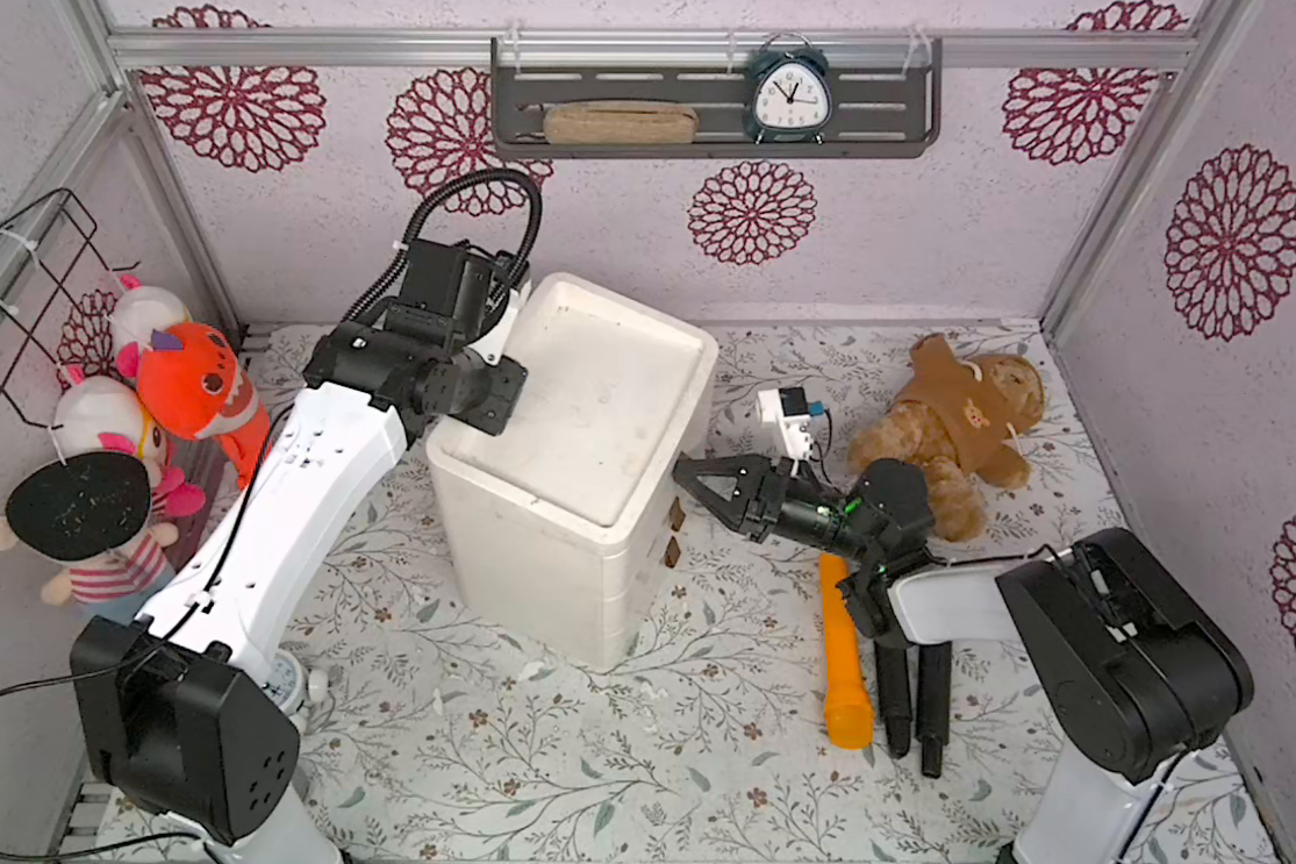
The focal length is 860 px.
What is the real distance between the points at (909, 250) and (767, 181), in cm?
24.2
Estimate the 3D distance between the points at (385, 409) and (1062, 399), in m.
0.977
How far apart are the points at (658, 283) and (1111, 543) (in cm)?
77.5
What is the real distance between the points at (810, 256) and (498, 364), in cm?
63.2
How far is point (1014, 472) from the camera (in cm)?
105.4
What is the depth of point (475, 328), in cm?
64.7
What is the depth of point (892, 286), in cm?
125.7
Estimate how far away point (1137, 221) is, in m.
1.101
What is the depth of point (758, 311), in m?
1.281
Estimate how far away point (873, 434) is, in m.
0.985
